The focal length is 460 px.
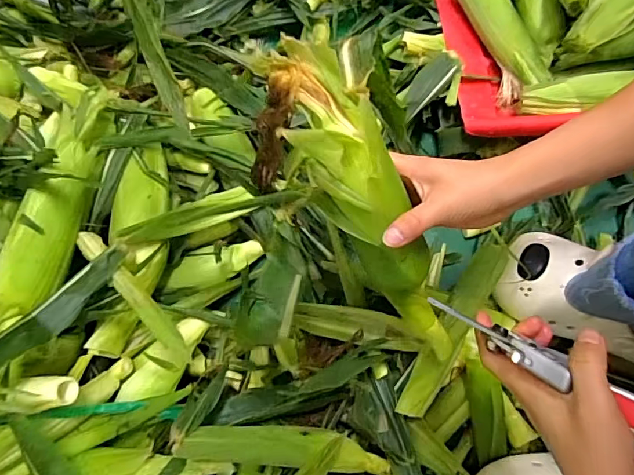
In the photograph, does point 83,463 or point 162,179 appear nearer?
point 83,463

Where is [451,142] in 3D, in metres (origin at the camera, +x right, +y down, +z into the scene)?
(0.177, -0.125, 0.578)

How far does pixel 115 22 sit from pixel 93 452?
59.5cm

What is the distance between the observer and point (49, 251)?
18.93 inches

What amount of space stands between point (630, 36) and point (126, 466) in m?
0.71

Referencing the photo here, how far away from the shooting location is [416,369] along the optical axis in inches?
19.50

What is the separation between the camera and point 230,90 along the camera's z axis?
0.64 meters

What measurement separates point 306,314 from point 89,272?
8.88 inches

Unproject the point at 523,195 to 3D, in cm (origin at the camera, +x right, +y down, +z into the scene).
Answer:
(16.6, -3.4, 35.1)

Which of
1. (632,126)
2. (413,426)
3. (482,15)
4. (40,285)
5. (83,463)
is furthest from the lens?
(482,15)

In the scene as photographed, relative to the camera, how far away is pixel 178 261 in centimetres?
58.0

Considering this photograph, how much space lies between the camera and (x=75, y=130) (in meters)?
0.51

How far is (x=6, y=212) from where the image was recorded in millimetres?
525

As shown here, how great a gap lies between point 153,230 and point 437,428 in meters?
0.39

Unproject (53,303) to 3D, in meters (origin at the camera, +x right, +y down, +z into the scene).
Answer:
(-0.243, 0.060, 0.450)

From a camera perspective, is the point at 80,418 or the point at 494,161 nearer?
the point at 494,161

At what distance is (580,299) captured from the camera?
0.41 meters

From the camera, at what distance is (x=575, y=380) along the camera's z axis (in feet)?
0.92

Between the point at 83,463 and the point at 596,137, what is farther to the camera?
the point at 83,463

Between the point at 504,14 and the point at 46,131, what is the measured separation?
1.950 ft

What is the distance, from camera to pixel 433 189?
35.1 centimetres

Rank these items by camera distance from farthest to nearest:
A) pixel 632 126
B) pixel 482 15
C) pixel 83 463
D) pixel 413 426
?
pixel 482 15
pixel 413 426
pixel 83 463
pixel 632 126
